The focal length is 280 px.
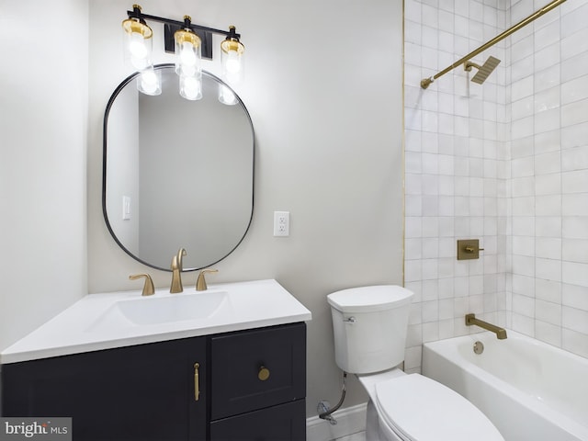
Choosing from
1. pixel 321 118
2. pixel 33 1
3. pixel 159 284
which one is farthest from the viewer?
pixel 321 118

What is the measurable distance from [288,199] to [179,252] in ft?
1.80

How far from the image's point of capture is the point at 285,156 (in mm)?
1377

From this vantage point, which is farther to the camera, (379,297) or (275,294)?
(379,297)

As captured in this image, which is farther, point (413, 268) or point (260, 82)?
point (413, 268)

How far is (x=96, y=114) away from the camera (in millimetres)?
1126

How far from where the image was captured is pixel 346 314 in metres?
1.28

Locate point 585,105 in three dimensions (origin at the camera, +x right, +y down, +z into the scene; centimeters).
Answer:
(153, -60, 147)

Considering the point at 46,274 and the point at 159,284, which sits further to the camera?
the point at 159,284

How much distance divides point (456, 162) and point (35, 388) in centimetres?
206

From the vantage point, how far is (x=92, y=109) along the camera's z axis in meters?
1.12

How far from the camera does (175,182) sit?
1.21 meters

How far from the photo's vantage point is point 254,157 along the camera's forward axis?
1.32m

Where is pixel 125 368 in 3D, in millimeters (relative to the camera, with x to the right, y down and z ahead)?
(-442, 389, 737)

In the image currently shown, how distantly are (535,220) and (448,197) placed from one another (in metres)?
0.55

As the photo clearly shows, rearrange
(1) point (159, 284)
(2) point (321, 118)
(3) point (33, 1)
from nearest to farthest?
(3) point (33, 1) → (1) point (159, 284) → (2) point (321, 118)

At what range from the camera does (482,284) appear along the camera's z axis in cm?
181

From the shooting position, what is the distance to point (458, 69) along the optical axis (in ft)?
5.70

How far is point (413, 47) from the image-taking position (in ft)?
5.33

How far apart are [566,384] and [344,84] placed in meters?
1.96

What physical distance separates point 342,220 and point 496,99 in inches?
54.7

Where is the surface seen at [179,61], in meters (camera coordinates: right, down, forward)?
(-0.48, -0.67, 1.17)

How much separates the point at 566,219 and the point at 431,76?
1102 mm
